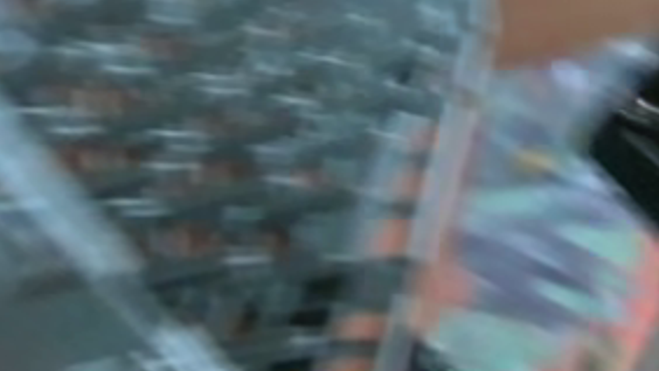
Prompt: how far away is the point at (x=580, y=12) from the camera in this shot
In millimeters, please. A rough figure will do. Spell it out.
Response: Eight hundred thirty-three millimetres

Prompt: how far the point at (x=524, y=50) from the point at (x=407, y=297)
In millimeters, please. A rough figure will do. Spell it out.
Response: Five hundred thirty-two millimetres

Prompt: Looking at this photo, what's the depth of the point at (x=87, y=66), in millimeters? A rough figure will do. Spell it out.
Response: Three hundred eighty-six millimetres

